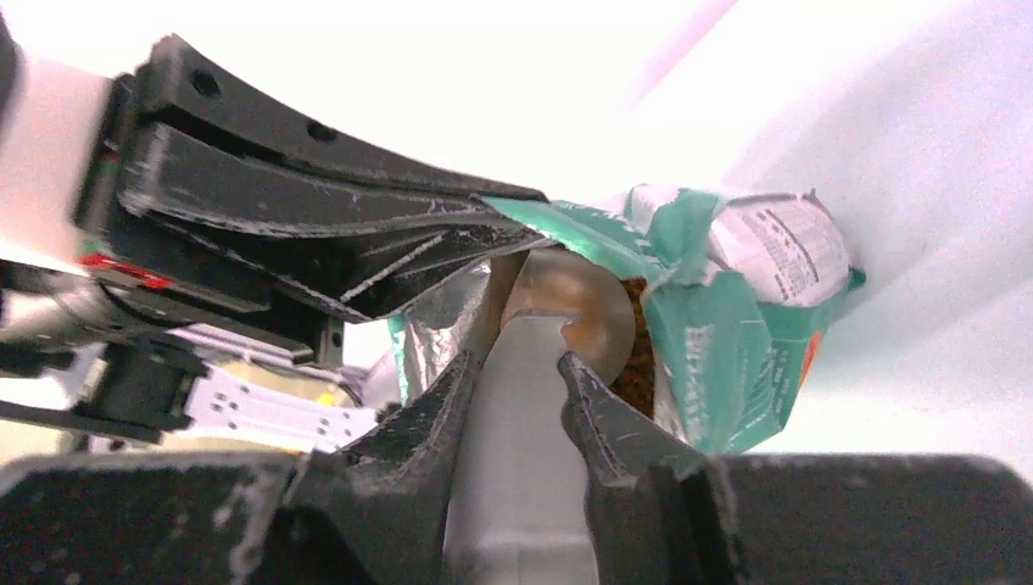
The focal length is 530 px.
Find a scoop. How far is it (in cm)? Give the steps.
Position in the image: (564, 287)
Opposite edges: (517, 276), (633, 341)
Apparent size = sqrt((633 - 517)^2 + (341 - 276)^2) = 133 px
True size ≈ 4.6 cm
Depth = focal length * true size / apparent size = 530 * 4.6 / 133 = 18.3 cm
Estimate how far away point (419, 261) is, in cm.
19.7
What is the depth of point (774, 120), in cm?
51.4
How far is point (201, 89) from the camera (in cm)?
14.6
